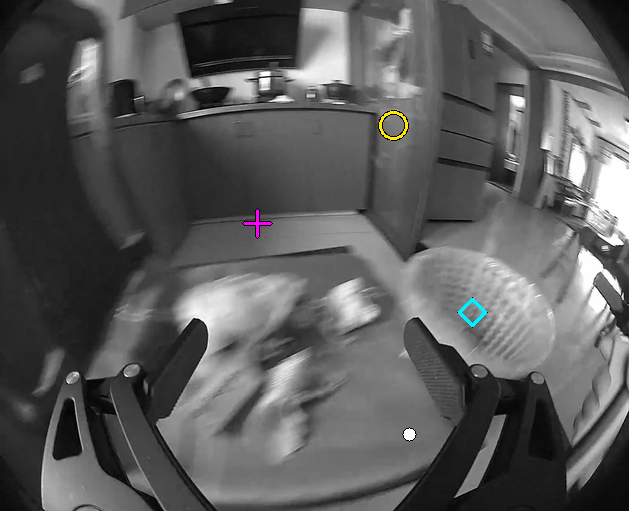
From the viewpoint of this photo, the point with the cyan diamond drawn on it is 0.4 metres away.
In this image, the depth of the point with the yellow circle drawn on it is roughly 1.2 metres.
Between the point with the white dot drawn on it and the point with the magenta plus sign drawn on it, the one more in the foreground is the point with the white dot drawn on it.
